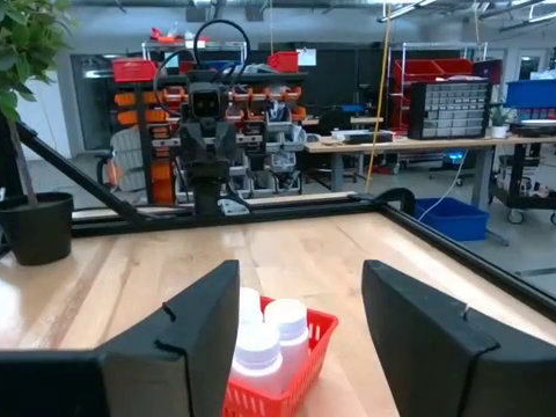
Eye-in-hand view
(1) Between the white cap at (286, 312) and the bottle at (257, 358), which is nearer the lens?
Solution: The bottle.
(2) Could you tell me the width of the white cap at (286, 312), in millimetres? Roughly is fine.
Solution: 34 mm.
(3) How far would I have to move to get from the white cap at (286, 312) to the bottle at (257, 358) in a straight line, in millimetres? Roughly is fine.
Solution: 54 mm.
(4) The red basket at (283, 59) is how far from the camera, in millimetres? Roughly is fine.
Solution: 2228 mm.
